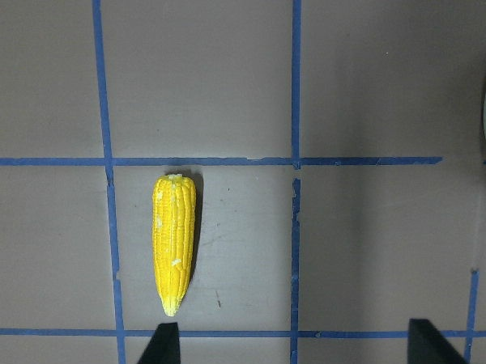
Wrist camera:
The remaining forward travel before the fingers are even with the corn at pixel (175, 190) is 11.1 inches.
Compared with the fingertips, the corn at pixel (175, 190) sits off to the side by 4.5 inches to the left.
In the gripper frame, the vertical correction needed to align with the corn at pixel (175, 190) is 1.3 inches up.
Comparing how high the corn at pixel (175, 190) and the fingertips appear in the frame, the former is higher.
